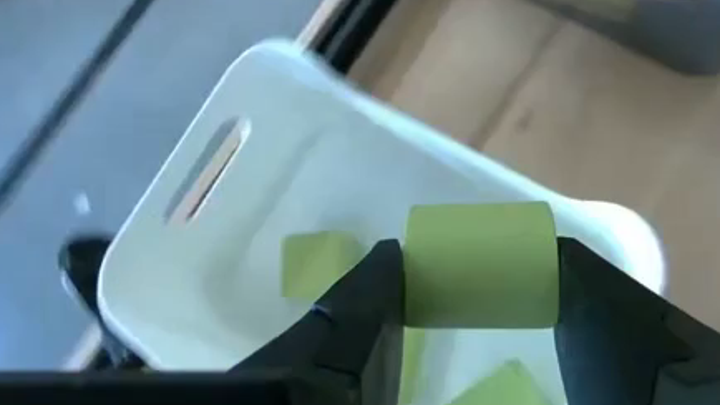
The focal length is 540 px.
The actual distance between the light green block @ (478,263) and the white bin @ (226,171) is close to 200 millimetres.
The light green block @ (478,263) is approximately 27 millimetres in width.
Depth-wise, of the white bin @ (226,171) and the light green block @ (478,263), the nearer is the light green block.
